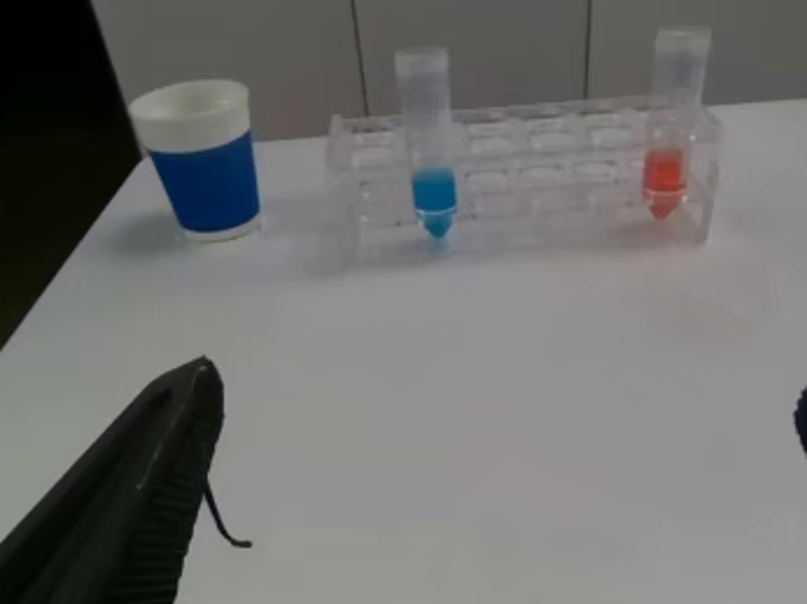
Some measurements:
Tip to tip, the blue-banded paper cup measures about 10.7 cm.
Width-wise, the blue-banded paper cup comes in at 6.4 cm.
Measured from the camera, the blue-banded paper cup is 46.7 cm away.
